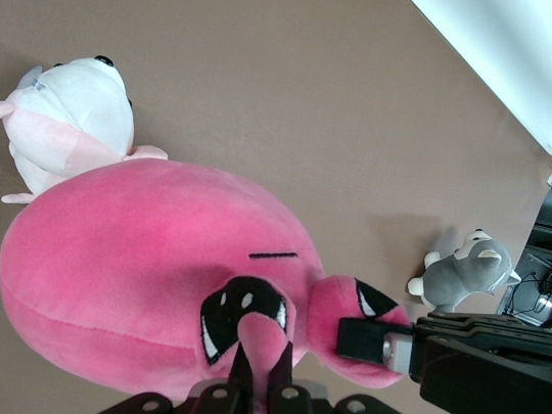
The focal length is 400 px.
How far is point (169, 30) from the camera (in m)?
0.49
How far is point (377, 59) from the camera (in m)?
0.68
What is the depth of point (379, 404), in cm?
11.2
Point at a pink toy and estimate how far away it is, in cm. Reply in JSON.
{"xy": [141, 266], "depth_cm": 18.5}
